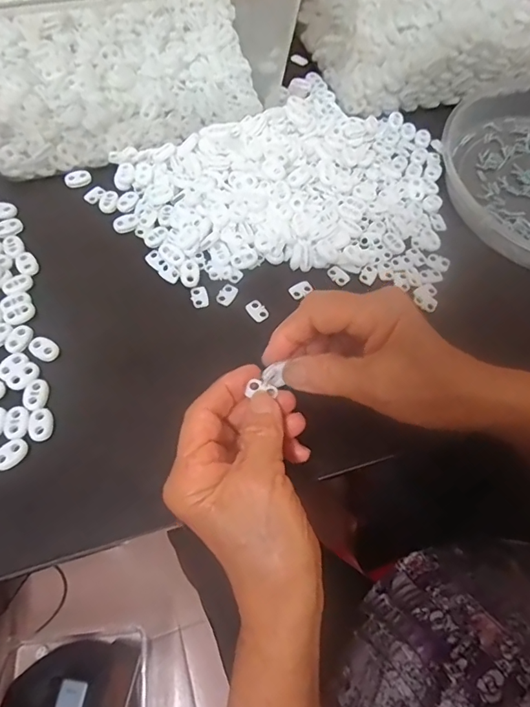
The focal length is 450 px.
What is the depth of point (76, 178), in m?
0.402
